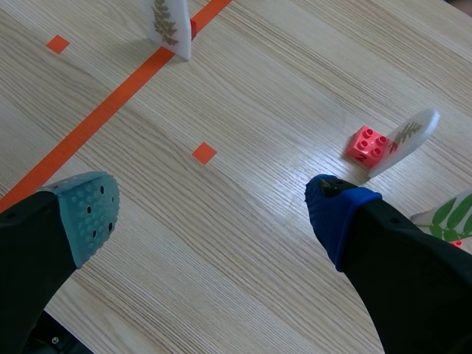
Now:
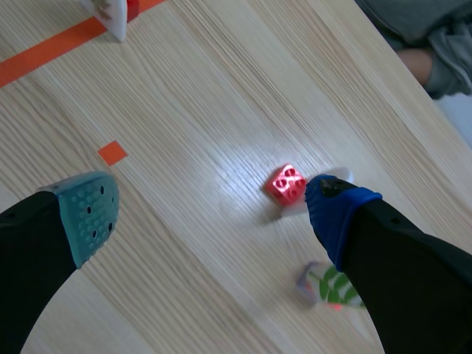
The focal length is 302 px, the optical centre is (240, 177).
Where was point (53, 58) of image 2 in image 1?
[139, 88]
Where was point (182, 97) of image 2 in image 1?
[249, 93]
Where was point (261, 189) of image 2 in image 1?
[342, 157]
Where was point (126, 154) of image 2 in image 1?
[215, 152]
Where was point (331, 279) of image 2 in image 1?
[442, 220]
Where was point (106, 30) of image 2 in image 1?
[174, 54]
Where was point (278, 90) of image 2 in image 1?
[334, 65]
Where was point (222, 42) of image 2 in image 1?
[271, 37]
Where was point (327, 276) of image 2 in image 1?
[436, 220]
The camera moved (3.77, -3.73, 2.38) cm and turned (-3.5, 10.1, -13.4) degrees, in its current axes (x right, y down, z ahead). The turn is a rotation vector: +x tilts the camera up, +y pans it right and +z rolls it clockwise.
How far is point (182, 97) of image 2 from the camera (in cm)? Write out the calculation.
Match in image 1: (249, 93)
Lens distortion: small
With the camera's turn undone = (249, 93) rotated by (3.5, -10.1, 13.4) degrees = (218, 71)
Parallax in x = 218 - 182 = 36 px
Pixels from centre = 218 - 240 = -22 px
Depth = (focal length · move right - pixels from centre · move ahead) / parallax = (302 · 3.77 - (-22) · 2.38) / 36 = (1138.54 - (-52.36)) / 36 = 1190.9 / 36 = 33.1 cm
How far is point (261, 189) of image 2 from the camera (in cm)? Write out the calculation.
Match in image 1: (342, 157)
Lens distortion: small
With the camera's turn undone = (342, 157) rotated by (3.5, -10.1, 13.4) degrees = (290, 157)
Parallax in y = 157 - 189 = -32 px
Pixels from centre = 157 - 177 = -20 px
Depth = (focal length · move down - pixels from centre · move ahead) / parallax = (302 · (-3.73) - (-20) · 2.38) / (-32) = (-1126.46 - (-47.6)) / (-32) = -1078.86 / (-32) = 33.7 cm
